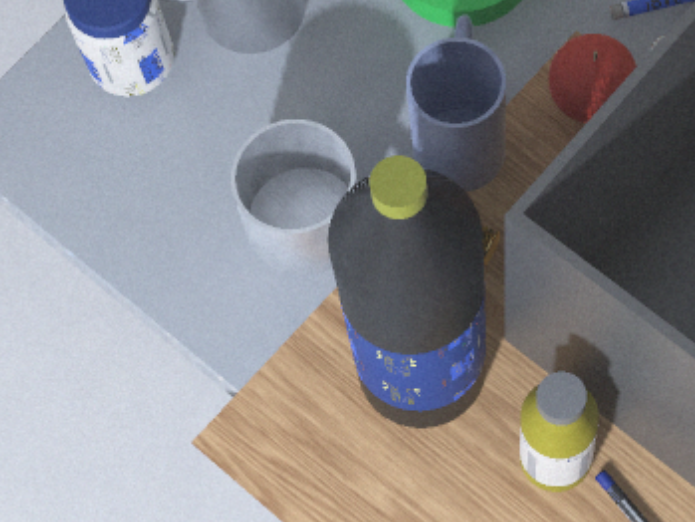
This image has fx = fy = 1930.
- So how far is the point at (684, 118) from the point at (148, 273)? Measure in metres. A rough figure will do.
- 0.4 m
- So how far is the point at (311, 254) from the bottle seen at (558, 433)? Measure in metres. A rough figure will do.
- 0.2 m
- So how far is the point at (235, 365) from the point at (50, 427)? Measure in metres. A rough figure will do.
- 0.9 m
- So how far is the point at (526, 317) from the point at (395, 275)? Measure in metres. A rough figure will do.
- 0.2 m
- Do you think the bottle seen at (558, 433) or the point at (148, 273) is closer to the camera?
- The bottle seen at (558, 433)
- what is distance of the point at (395, 275) to the camera
Measure in metres. A rough figure will do.
- 1.1 m
